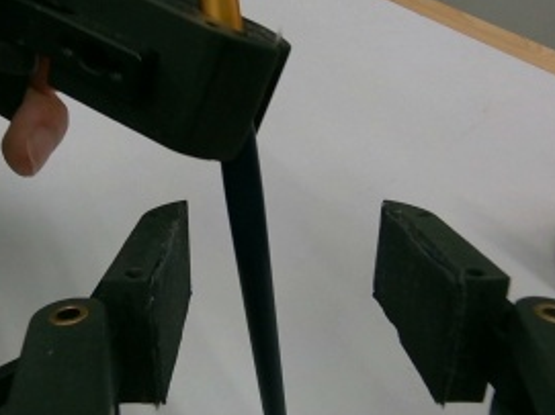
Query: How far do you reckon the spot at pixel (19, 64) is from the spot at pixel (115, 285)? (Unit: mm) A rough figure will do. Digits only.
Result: 54
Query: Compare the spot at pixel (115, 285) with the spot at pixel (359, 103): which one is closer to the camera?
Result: spot at pixel (115, 285)
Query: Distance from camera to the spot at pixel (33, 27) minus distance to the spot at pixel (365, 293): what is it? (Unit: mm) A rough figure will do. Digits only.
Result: -152
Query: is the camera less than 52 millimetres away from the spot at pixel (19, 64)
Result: No
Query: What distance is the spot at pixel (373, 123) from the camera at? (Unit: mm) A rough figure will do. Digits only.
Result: 335
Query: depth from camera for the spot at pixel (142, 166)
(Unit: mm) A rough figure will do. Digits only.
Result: 286
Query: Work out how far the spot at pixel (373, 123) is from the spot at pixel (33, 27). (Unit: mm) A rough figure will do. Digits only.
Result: 285
